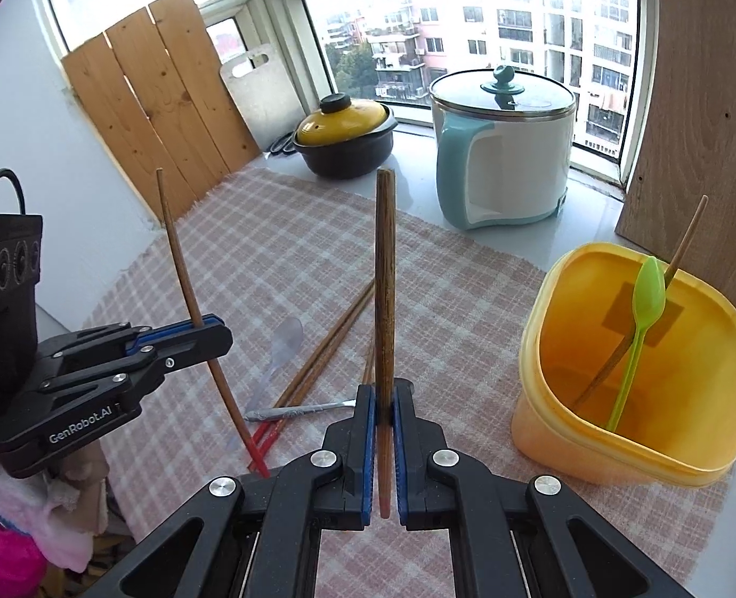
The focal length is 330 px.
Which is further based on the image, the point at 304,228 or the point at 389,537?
the point at 304,228

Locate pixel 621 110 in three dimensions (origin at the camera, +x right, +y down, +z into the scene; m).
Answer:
(0.356, -0.276, 0.305)

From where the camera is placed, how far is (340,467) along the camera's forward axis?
7.5cm

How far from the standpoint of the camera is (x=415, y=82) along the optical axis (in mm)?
528

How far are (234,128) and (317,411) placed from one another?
23.47 inches

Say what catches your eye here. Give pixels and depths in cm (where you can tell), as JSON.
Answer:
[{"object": "clear spoon", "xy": [286, 342]}, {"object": "green spoon", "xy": [641, 318], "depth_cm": 13.5}, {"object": "container", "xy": [630, 435]}, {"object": "metal spoon", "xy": [300, 411], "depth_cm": 28.3}]

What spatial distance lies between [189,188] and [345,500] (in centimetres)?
68.3

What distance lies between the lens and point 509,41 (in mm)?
348

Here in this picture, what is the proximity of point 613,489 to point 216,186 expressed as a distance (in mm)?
778

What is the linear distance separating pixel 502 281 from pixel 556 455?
0.629 ft

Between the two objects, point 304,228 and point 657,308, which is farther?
point 304,228

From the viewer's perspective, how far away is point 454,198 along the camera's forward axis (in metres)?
0.307

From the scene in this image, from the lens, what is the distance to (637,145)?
0.956ft

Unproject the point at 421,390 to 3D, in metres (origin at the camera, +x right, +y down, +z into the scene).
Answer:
(0.046, 0.079, 0.273)

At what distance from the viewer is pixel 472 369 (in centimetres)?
27.2

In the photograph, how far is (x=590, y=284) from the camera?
17.1cm

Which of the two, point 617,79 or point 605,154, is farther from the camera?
point 605,154

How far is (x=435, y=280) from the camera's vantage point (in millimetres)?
337
